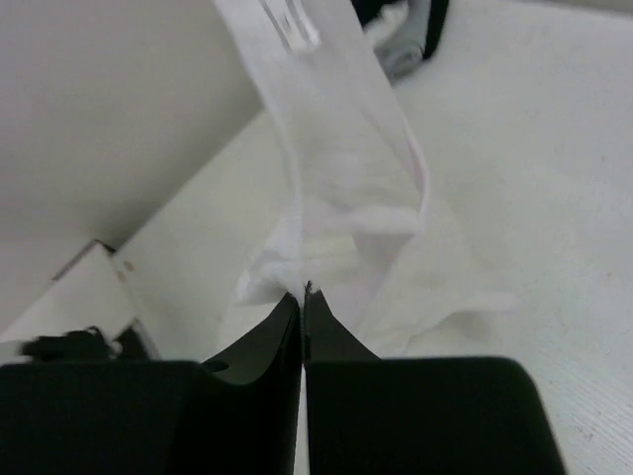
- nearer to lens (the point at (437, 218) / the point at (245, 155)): the point at (437, 218)
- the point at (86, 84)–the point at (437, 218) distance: 49.8 cm
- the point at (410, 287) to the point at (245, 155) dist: 34.8 cm
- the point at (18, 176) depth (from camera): 53.3 cm
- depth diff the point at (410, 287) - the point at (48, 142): -13.9 cm
